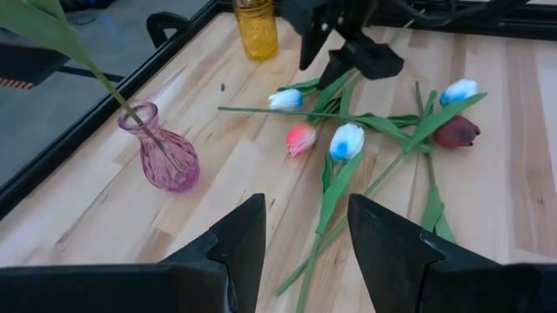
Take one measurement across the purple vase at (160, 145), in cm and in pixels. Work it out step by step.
Actual size ≈ 10.6 cm
Endpoints: (139, 105), (185, 191)
Apparent size = √((185 - 139)² + (191 - 105)²) = 98 px
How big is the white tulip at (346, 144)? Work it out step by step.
Actual size ≈ 4.4 cm
Endpoints: (341, 160), (353, 124)
Apparent size = √((353 - 341)² + (160 - 124)²) = 38 px
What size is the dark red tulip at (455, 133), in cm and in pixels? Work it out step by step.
Actual size ≈ 3.7 cm
Endpoints: (446, 147), (467, 119)
Apparent size = √((467 - 446)² + (147 - 119)²) = 35 px
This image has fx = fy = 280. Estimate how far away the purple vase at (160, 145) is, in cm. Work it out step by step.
Distance from the camera = focal length × actual size / apparent size = 280 × 10.6 / 98 = 30.3 cm
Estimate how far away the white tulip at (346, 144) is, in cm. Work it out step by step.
Distance from the camera = focal length × actual size / apparent size = 280 × 4.4 / 38 = 32.4 cm
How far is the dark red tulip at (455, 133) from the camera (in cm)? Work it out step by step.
Distance from the camera = focal length × actual size / apparent size = 280 × 3.7 / 35 = 29.6 cm
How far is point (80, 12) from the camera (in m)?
2.895
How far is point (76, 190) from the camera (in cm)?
36.1
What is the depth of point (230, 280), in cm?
6.0
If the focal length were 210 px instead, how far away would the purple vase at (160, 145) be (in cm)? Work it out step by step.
Distance from the camera = focal length × actual size / apparent size = 210 × 10.6 / 98 = 22.7 cm
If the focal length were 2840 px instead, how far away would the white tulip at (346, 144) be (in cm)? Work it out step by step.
Distance from the camera = focal length × actual size / apparent size = 2840 × 4.4 / 38 = 328.8 cm
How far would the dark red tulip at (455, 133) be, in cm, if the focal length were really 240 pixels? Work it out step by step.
Distance from the camera = focal length × actual size / apparent size = 240 × 3.7 / 35 = 25.4 cm
